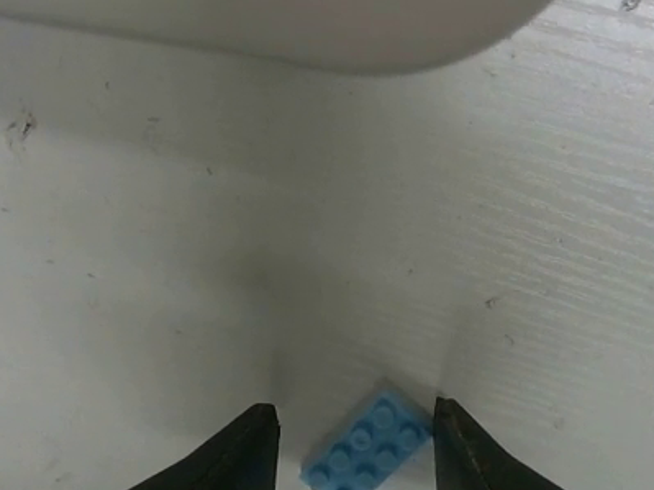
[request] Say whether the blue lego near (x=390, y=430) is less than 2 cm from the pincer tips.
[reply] Yes.
